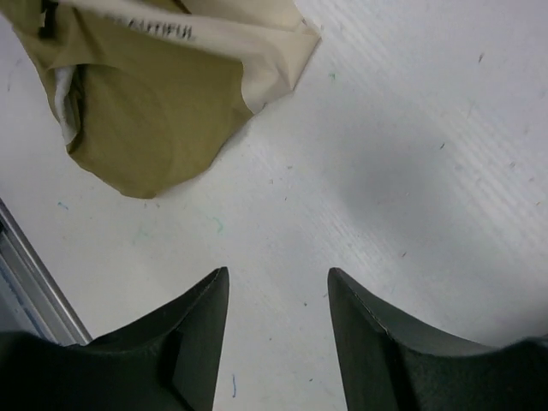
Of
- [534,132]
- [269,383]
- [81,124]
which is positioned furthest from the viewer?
[81,124]

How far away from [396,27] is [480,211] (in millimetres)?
126

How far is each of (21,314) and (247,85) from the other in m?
0.40

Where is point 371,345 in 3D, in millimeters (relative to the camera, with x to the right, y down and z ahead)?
(22, 33, 81)

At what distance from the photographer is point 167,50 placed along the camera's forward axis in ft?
0.89

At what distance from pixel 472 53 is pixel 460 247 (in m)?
0.12

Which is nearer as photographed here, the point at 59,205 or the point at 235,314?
the point at 235,314

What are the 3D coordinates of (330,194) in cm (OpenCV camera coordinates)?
(3.5, -1.2, 24.3)

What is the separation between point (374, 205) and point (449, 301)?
81 mm

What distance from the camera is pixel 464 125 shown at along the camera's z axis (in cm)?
20.2

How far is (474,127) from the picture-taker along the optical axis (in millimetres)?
200

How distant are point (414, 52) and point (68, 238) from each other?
0.38 meters

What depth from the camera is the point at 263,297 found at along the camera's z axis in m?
0.28

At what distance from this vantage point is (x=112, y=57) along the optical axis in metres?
0.30

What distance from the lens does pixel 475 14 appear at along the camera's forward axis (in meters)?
0.19

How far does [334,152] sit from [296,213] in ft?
0.17

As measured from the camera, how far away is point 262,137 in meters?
0.26

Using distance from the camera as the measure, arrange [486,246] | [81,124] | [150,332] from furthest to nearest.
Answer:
[81,124], [486,246], [150,332]

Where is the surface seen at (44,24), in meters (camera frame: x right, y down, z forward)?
(-0.209, -0.165, 0.294)

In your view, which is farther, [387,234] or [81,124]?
[81,124]

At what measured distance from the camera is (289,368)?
283mm

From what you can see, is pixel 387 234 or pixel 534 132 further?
pixel 387 234

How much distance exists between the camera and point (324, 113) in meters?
0.23
